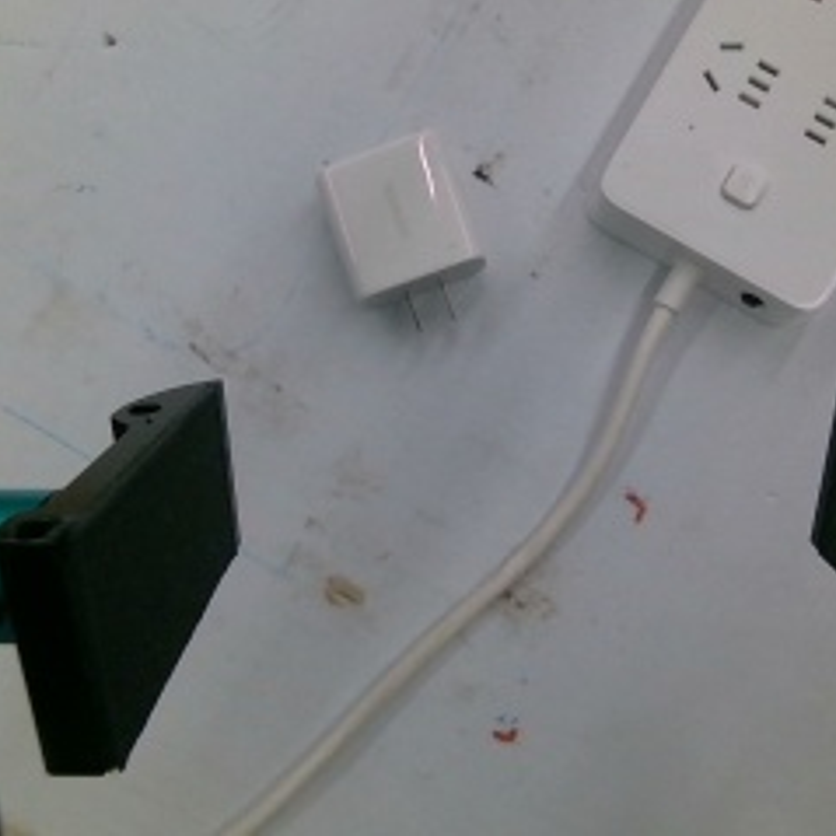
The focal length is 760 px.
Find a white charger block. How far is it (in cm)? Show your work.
Pixel: (404, 236)
Endpoints: (374, 152), (422, 284)
Size in the image = √((422 - 374)² + (284 - 152)²) = 140 px
Actual size ≈ 4.9 cm
Depth = focal length × actual size / size in the image = 760 × 4.9 / 140 = 26.6 cm
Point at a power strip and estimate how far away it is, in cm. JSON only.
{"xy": [806, 82], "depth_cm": 25.2}
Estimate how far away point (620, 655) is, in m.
0.276
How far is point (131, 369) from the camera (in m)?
0.287
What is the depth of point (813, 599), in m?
0.274
